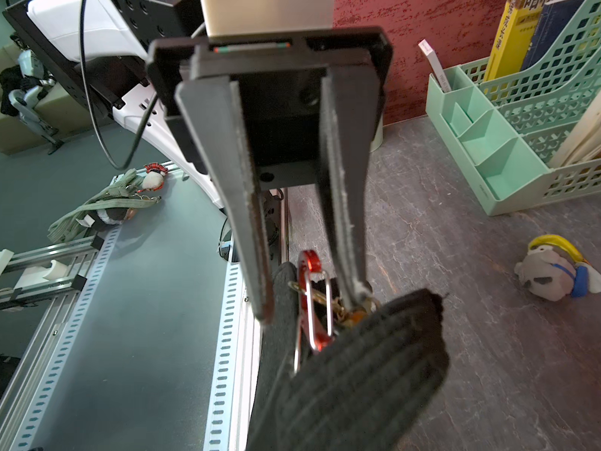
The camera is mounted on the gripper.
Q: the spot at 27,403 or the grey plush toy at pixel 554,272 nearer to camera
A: the grey plush toy at pixel 554,272
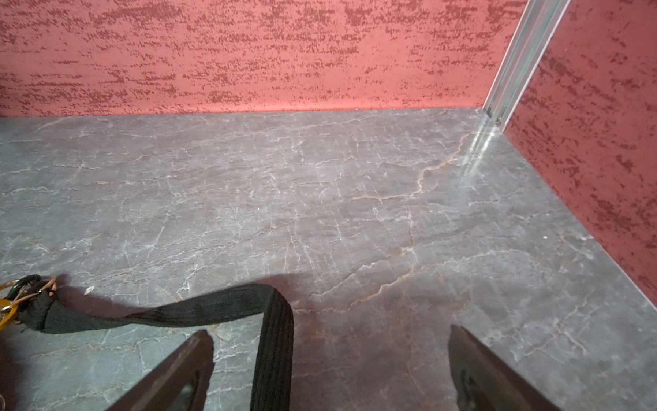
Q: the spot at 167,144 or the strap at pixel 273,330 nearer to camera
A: the strap at pixel 273,330
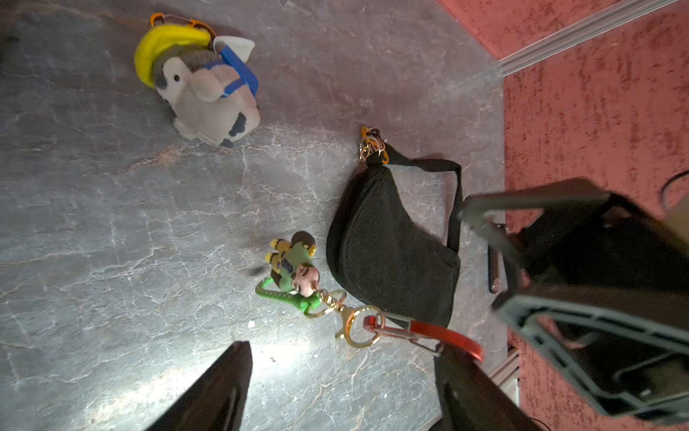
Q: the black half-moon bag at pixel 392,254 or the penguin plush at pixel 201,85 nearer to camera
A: the penguin plush
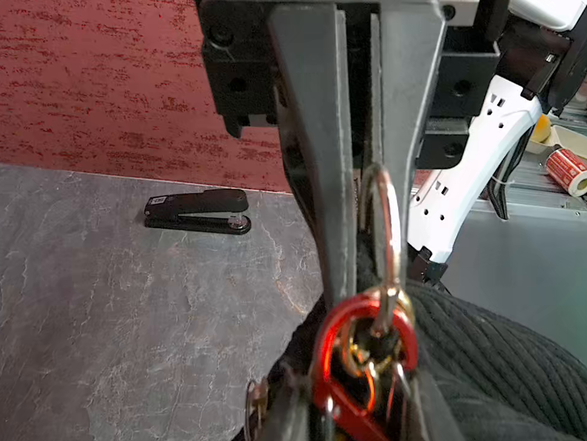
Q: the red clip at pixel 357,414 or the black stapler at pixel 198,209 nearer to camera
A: the red clip
